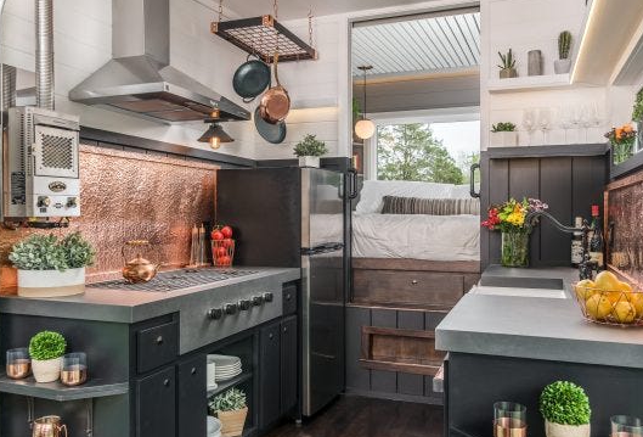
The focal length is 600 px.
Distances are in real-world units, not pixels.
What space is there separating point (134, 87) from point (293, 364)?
1925 millimetres

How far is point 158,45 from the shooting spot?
10.3 feet

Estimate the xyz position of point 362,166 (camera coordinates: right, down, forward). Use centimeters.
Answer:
(50, -63, 733)

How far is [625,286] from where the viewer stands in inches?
70.7

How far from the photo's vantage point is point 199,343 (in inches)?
107

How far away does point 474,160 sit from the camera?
21.2 feet

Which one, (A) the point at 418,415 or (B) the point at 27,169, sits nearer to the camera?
(B) the point at 27,169

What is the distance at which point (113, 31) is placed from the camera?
316 centimetres

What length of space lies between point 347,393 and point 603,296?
295 centimetres

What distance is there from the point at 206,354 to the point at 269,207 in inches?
53.3

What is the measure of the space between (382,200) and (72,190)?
10.6 ft

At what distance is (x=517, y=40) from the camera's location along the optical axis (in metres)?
4.13

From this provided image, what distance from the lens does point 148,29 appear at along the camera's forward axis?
3.07 metres

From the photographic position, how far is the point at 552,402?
149cm

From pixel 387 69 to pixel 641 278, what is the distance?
199 inches

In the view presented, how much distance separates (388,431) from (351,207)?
1.80 metres

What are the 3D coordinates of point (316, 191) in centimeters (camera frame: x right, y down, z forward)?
(-3, -18, 398)

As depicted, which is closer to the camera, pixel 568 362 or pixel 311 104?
pixel 568 362

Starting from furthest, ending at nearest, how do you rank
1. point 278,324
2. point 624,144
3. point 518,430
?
point 278,324 > point 624,144 > point 518,430

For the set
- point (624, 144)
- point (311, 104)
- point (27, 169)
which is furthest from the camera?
point (311, 104)

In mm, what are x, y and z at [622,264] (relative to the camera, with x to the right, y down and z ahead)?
(1410, 217, 2856)

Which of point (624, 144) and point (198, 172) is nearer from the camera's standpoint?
point (624, 144)

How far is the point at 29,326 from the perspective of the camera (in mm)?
2378
